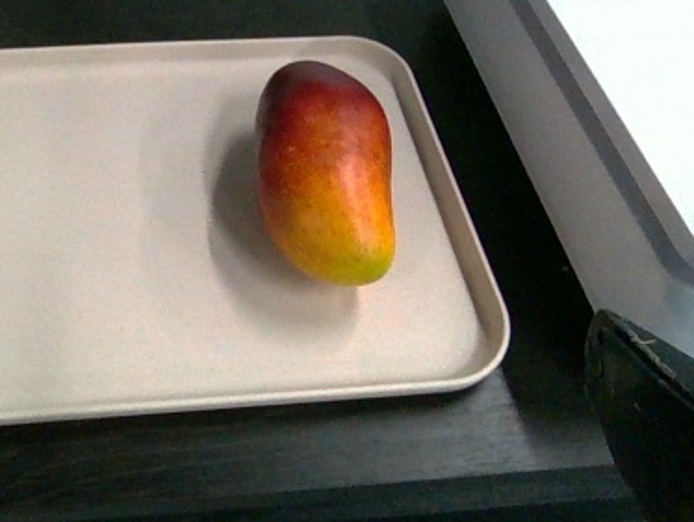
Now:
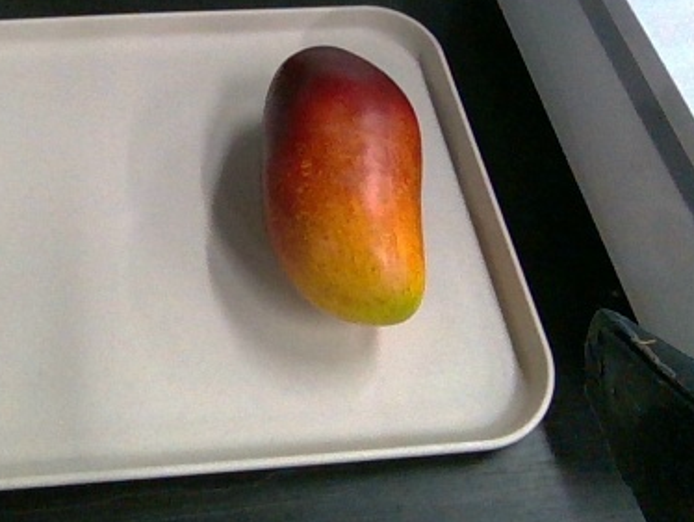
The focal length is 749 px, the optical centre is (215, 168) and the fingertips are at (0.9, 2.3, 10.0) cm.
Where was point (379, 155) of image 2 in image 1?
[353, 140]
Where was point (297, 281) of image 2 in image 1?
[285, 246]
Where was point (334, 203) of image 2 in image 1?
[315, 177]
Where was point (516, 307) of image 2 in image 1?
[476, 272]
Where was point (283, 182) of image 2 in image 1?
[271, 164]
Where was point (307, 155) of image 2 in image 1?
[291, 141]
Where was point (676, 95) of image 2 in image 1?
[606, 101]
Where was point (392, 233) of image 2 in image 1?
[364, 201]
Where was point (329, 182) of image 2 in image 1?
[310, 162]
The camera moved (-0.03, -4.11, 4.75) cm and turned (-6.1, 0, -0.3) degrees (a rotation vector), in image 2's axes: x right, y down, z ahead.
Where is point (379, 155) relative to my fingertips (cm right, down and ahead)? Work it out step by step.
Same point in image 1: (353, 140)
Lens distortion: small
Corrected for the turn = (353, 140) rotated by (6.1, 0, 0.3) degrees = (355, 60)
Disparity in y = 60 - 155 = -95 px
Pixels from centre = 60 - 168 = -108 px
Depth = (focal length * move down - pixels from centre * move ahead) / disparity = (749 * (-4.11) - (-108) * 4.75) / (-95) = (-3078.39 - (-513)) / (-95) = -2565.39 / (-95) = 27.0 cm
Right of the camera = (x - centre x) * depth / focal length = (379 - 215) * 27.0 / 749 = 5.9 cm
Down from the camera = (y - centre y) * depth / focal length = (155 - 168) * 27.0 / 749 = -0.5 cm
Offset = (right, down, depth) - fingertips = (5.9, -0.5, 27.0) - (0.9, 2.3, 10.0) = (5.0, -2.8, 17.0) cm
Between the fingers? no
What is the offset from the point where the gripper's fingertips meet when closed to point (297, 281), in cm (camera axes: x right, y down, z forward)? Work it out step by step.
Same point in image 1: (285, 246)
Lens distortion: small
Corrected for the turn = (285, 246) rotated by (6.1, 0, 0.3) degrees = (284, 166)
Disparity in y = 166 - 281 = -115 px
Pixels from centre = 166 - 168 = -2 px
Depth = (focal length * move down - pixels from centre * move ahead) / disparity = (749 * (-4.11) - (-2) * 4.75) / (-115) = (-3078.39 - (-9.5)) / (-115) = -3068.89 / (-115) = 26.7 cm
Right of the camera = (x - centre x) * depth / focal length = (297 - 215) * 26.7 / 749 = 2.9 cm
Down from the camera = (y - centre y) * depth / focal length = (281 - 168) * 26.7 / 749 = 4.0 cm
Offset = (right, down, depth) - fingertips = (2.9, 4.0, 26.7) - (0.9, 2.3, 10.0) = (2.0, 1.7, 16.7) cm
Between the fingers? no
